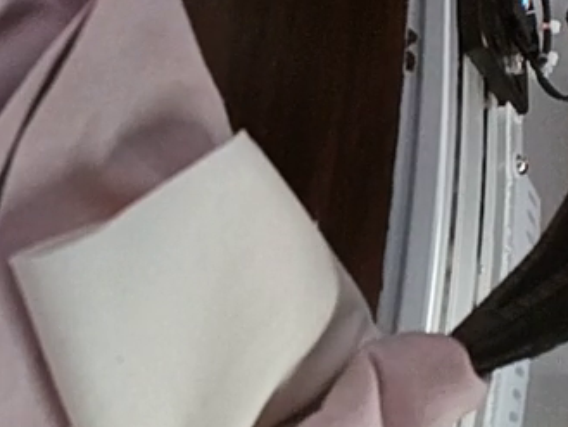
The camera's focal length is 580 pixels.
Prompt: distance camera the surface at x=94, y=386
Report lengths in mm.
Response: 69 mm

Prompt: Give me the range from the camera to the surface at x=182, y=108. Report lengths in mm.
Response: 95 mm

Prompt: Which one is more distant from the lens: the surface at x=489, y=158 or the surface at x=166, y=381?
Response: The surface at x=489, y=158

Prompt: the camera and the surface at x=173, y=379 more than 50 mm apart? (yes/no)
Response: Yes

